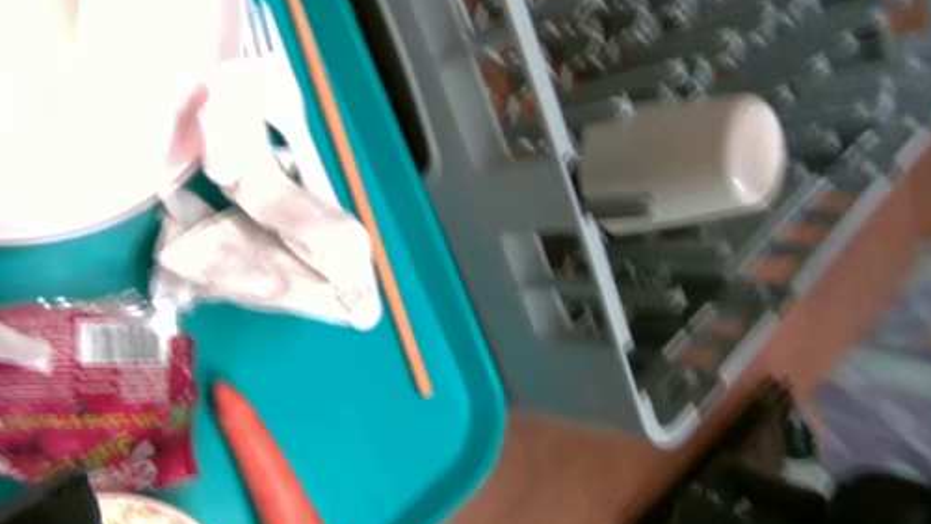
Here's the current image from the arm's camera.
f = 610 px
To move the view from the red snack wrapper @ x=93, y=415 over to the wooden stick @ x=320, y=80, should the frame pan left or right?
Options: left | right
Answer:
right
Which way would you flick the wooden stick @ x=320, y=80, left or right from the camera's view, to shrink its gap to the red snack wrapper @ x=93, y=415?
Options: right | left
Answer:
left
